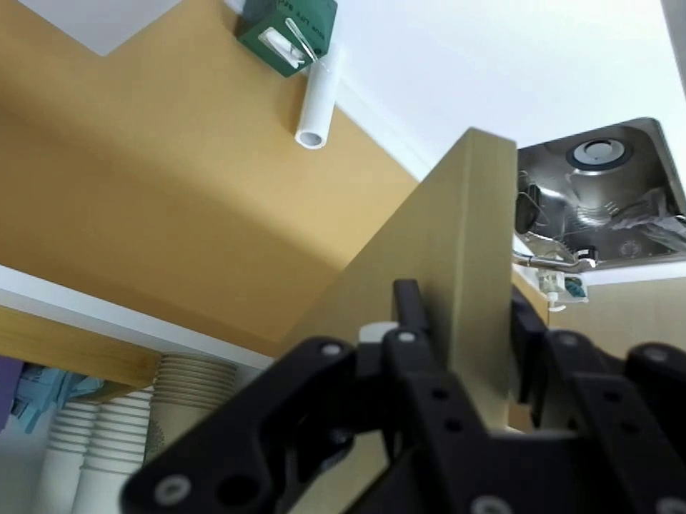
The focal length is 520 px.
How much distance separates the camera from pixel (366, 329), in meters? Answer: 0.144 meters
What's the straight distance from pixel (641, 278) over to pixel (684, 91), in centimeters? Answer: 111.1 centimeters
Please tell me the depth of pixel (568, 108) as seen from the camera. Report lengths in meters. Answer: 1.160 meters
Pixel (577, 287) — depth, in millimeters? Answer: 1966 millimeters
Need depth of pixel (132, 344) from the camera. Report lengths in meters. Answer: 0.474 meters
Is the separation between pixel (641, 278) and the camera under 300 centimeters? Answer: yes
